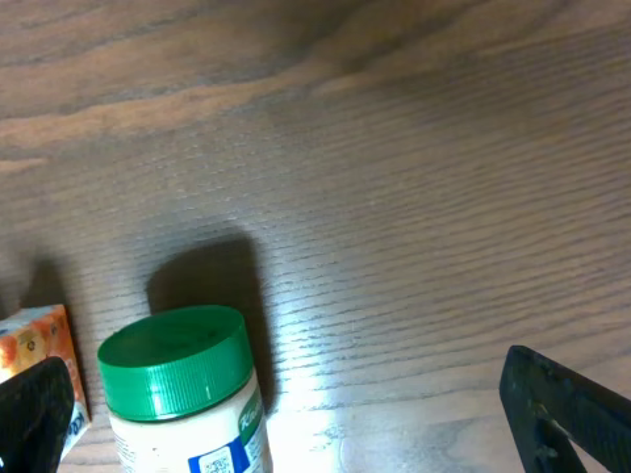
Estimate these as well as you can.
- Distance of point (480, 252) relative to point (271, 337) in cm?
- ~11.3 centimetres
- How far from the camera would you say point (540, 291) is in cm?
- ~22.1 centimetres
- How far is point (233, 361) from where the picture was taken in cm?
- ~17.0 centimetres
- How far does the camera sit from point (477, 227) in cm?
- ~21.5 centimetres
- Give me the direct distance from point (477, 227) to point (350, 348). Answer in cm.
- ~8.8 centimetres
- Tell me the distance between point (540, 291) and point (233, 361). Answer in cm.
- ~15.5 centimetres
